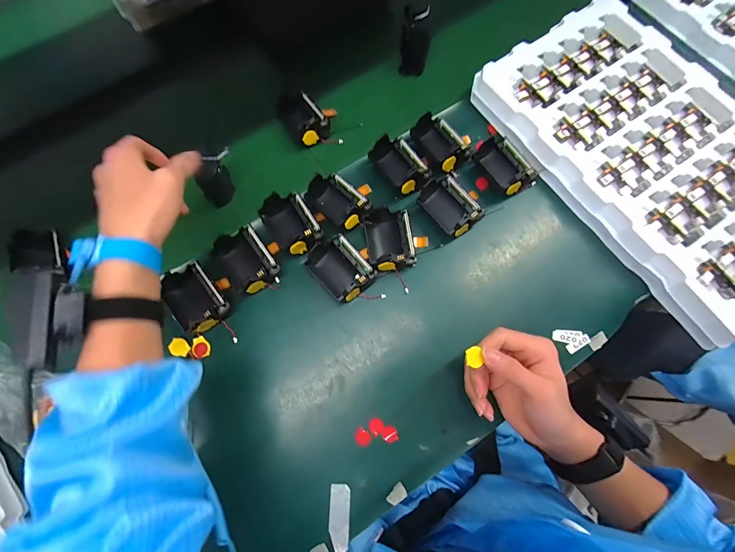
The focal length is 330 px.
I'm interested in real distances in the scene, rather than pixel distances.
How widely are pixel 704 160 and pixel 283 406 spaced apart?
1.867 feet

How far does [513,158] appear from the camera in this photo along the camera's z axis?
0.43 metres

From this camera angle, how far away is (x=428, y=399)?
372 mm

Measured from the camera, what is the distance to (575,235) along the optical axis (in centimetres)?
42.1

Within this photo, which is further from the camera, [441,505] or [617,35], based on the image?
[617,35]

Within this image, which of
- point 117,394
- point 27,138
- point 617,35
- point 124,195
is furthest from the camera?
point 27,138

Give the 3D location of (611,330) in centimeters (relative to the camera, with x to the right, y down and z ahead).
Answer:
(28.7, 6.4, 39.0)

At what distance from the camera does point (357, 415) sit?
364 millimetres

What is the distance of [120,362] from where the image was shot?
24.9 cm

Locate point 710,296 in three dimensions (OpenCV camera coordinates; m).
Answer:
(0.369, 0.022, 0.358)

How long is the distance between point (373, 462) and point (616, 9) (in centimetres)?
66.7

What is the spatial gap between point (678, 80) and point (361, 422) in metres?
0.59

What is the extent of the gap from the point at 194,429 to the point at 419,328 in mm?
271

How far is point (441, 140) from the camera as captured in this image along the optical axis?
0.43 meters

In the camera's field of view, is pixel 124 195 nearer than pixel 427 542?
Yes

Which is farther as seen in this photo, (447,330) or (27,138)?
(27,138)

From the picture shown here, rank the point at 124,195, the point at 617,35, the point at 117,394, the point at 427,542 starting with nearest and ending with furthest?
the point at 117,394, the point at 124,195, the point at 427,542, the point at 617,35

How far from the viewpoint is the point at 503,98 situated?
0.43m

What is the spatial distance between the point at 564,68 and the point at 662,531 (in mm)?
534

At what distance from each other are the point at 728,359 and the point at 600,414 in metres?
0.42

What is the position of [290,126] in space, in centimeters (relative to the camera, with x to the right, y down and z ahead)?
(-10.7, -20.7, 46.3)

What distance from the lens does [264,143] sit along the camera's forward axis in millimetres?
461

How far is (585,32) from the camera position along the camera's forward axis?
0.46 m
